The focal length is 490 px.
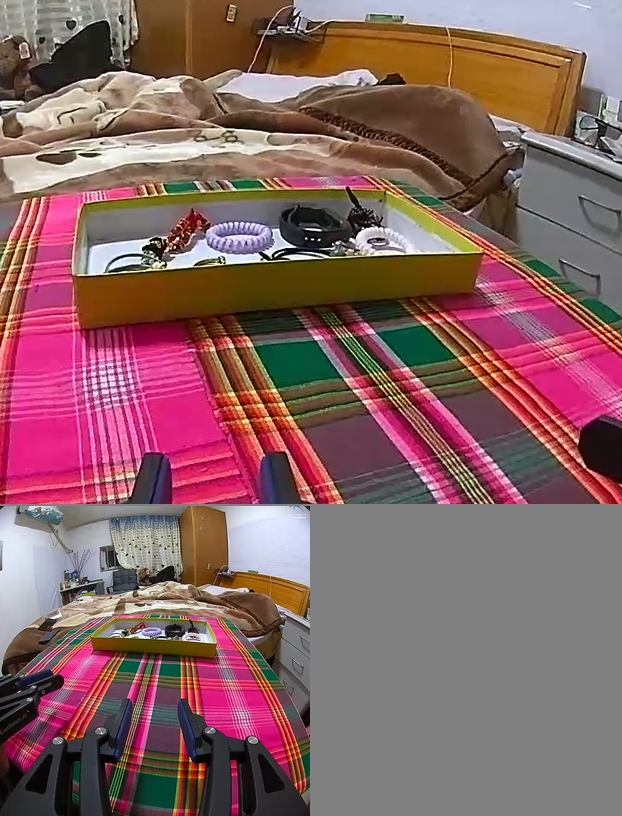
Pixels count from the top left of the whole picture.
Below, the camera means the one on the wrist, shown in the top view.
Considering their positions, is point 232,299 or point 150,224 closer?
point 232,299

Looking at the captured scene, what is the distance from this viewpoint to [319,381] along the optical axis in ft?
0.779

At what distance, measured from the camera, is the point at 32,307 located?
10.50 inches

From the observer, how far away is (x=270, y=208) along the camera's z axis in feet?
1.406

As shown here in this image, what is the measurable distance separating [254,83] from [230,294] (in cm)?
172.3

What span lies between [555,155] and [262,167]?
613 mm

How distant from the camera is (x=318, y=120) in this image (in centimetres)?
119.5

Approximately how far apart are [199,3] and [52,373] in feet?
6.994

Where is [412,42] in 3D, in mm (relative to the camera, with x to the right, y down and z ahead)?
(387, -764, 1617)

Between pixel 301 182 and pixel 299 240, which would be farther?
pixel 301 182

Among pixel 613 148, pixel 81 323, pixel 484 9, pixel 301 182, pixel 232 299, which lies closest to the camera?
pixel 81 323

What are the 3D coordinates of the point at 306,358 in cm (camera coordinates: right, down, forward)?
(-0.2, 5.7, 25.4)

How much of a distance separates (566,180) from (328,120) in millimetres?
583

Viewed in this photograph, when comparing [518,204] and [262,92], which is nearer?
[518,204]

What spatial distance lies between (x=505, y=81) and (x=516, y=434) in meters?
1.395

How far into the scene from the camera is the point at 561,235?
3.101 ft

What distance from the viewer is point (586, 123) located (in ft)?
3.755

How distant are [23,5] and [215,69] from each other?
119.9 cm

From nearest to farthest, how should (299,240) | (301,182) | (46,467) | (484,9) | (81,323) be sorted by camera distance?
1. (46,467)
2. (81,323)
3. (299,240)
4. (301,182)
5. (484,9)

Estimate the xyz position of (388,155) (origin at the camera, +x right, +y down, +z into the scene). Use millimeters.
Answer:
(166, -204, 999)

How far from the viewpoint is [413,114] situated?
1.082 metres

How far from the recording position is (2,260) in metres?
0.328

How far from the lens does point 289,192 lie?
0.435 meters
